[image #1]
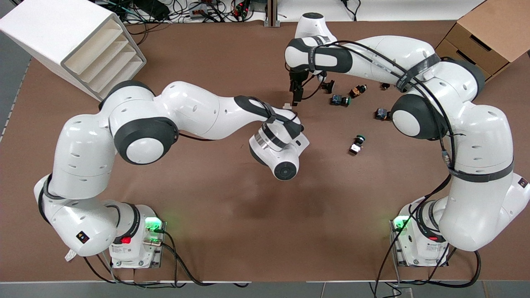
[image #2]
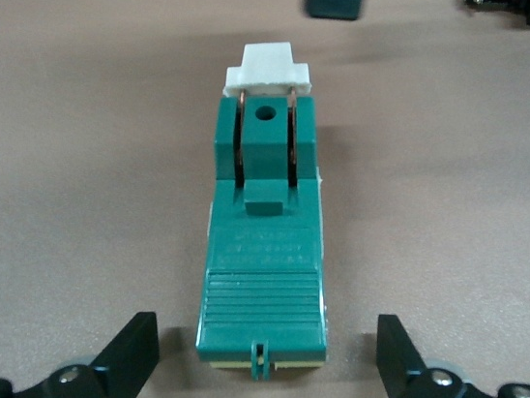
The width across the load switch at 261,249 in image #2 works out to 44mm.
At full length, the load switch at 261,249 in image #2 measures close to 142mm.
